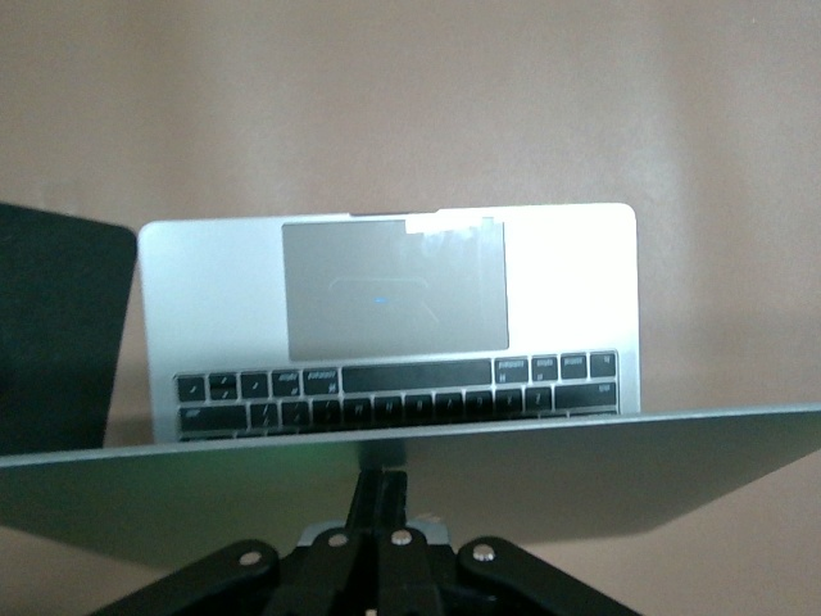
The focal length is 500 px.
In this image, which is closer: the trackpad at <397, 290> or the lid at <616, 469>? lid
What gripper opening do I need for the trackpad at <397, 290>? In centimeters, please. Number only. 8.3
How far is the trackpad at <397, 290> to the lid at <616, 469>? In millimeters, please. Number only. 160
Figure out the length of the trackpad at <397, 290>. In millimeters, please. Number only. 134
